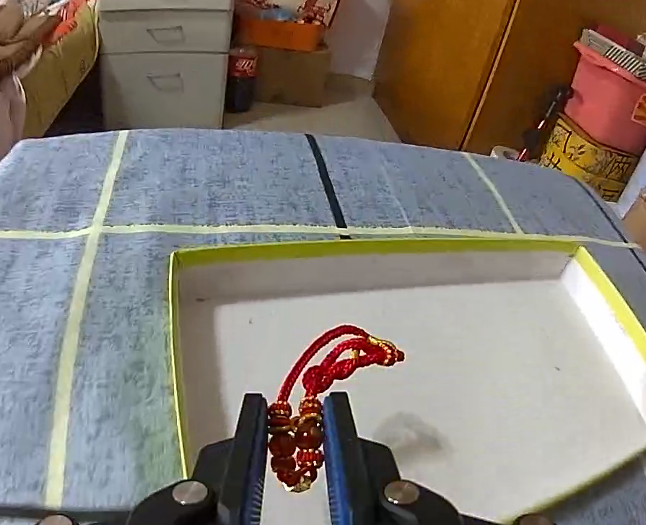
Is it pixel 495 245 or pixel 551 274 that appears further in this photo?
pixel 551 274

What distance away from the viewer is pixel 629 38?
2.608 feet

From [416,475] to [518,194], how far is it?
0.962ft

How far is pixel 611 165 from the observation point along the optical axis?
0.958m

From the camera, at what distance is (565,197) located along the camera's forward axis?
0.408 metres

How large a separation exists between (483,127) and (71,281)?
3.624 ft

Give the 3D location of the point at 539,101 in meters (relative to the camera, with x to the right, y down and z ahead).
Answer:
(0.578, -0.432, 1.027)

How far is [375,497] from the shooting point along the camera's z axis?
0.074 meters

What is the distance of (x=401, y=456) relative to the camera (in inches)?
7.12

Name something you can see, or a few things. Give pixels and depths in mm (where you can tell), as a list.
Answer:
- red beaded bracelet (299, 441)
- white tray (623, 329): 249 mm

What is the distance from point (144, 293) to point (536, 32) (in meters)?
1.089

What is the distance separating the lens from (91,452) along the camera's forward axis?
0.498ft

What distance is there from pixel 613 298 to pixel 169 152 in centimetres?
34.0

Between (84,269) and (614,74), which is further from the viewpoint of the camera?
(614,74)

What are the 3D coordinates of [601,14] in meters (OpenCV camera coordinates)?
(0.725, -0.649, 0.846)

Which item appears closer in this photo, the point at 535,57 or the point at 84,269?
the point at 84,269

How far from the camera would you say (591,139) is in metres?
0.939

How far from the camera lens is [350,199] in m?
0.314
